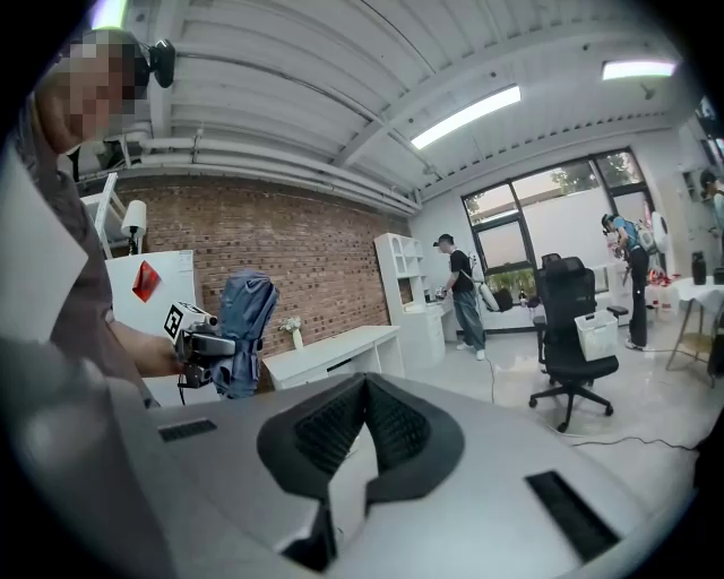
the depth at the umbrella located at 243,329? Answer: 9.4 in
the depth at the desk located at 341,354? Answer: 47.9 in
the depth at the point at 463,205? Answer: 106.2 in
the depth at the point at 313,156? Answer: 69.9 in
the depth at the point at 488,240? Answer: 105.4 in
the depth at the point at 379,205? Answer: 104.3 in
